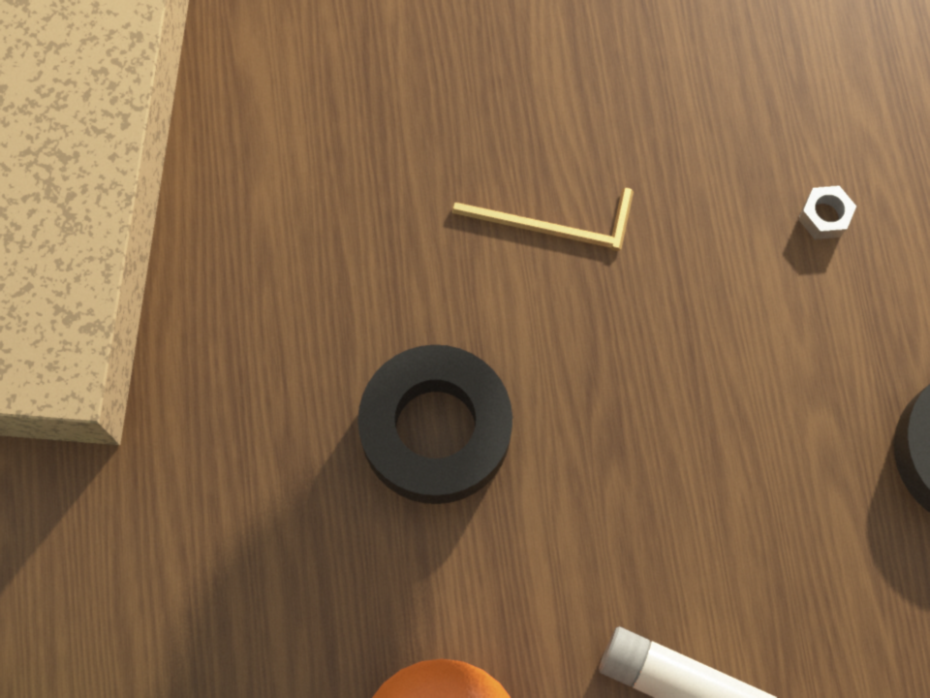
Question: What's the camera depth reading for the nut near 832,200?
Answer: The camera sees the nut near 832,200 at a depth of 60.3 centimeters.

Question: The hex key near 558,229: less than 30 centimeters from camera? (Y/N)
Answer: N

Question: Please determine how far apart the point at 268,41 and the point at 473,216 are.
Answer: Taking depth into account, the point at 268,41 and the point at 473,216 are 12.3 centimeters apart.

